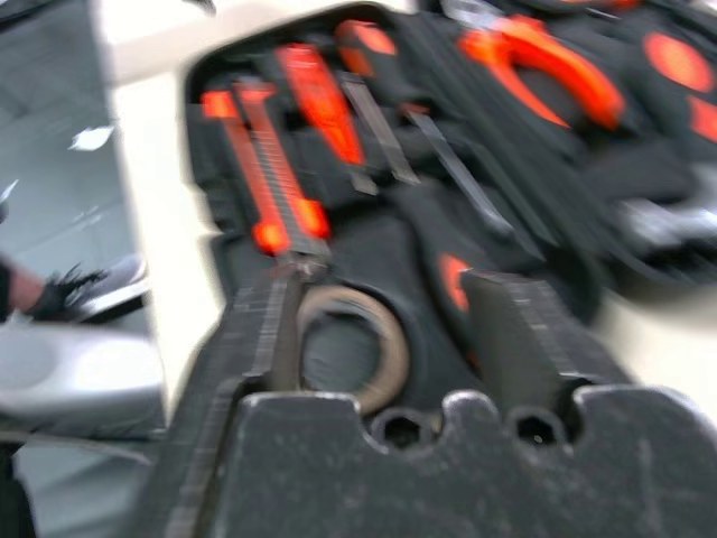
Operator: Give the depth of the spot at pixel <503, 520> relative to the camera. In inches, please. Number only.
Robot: 1.8
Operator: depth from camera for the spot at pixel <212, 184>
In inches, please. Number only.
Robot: 8.4
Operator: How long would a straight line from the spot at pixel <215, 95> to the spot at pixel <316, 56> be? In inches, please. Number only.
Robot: 2.5
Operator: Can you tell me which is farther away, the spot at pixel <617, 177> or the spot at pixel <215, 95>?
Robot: spot at pixel <215, 95>
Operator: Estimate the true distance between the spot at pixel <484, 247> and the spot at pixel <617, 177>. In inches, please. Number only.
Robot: 2.6
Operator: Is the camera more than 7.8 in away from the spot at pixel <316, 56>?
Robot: Yes.
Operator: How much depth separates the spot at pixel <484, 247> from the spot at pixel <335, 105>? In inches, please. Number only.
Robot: 1.9
